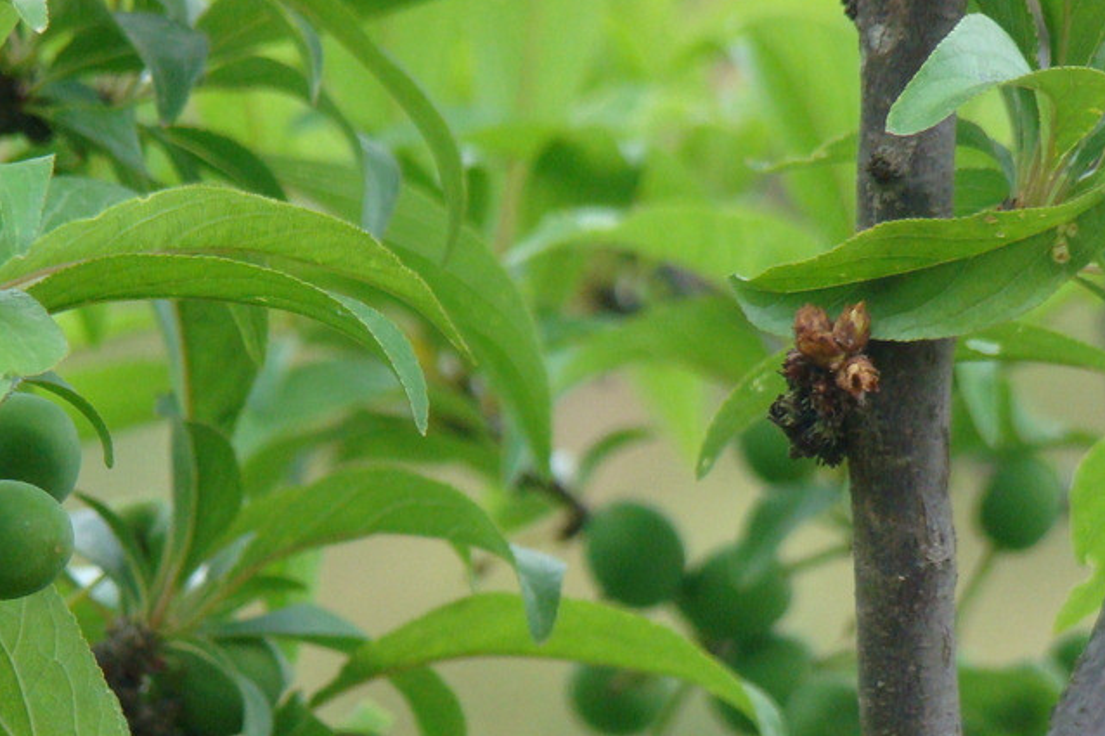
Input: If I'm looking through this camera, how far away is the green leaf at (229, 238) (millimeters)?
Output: 366
